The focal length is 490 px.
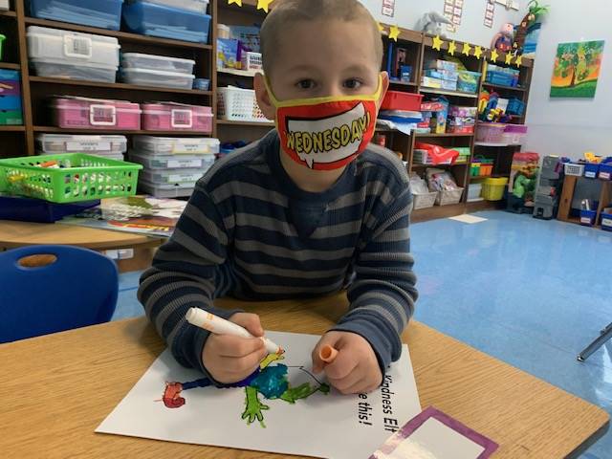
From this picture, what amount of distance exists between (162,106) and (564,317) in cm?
230

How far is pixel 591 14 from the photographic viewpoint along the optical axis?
15.0 ft

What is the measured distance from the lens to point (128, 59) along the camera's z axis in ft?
8.23

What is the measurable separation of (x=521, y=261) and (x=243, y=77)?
2.18 m

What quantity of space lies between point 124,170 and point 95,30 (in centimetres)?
122

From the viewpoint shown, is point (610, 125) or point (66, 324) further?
point (610, 125)

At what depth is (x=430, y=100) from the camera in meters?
4.29

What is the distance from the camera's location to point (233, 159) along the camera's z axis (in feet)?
2.71

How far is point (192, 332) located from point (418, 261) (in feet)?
8.45

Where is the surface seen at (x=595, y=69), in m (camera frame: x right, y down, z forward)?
(2.70, -1.50, 4.55)

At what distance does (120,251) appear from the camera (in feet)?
8.11

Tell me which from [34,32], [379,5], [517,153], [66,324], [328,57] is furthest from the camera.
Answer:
[517,153]

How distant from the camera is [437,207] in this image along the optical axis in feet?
14.6

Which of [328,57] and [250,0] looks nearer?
[328,57]

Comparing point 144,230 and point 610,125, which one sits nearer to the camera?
point 144,230

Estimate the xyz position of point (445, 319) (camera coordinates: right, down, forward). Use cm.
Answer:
(64, 41, 223)

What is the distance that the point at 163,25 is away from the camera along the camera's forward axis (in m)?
2.54

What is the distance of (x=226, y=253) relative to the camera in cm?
82

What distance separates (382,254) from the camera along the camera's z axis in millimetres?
799

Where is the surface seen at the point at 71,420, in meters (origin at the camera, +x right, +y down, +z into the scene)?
(-0.24, 0.20, 0.50)

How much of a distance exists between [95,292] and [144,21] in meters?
1.91

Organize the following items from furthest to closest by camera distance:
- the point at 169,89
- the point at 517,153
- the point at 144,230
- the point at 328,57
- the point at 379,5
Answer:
1. the point at 517,153
2. the point at 379,5
3. the point at 169,89
4. the point at 144,230
5. the point at 328,57

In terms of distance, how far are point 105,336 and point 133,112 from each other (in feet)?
6.88
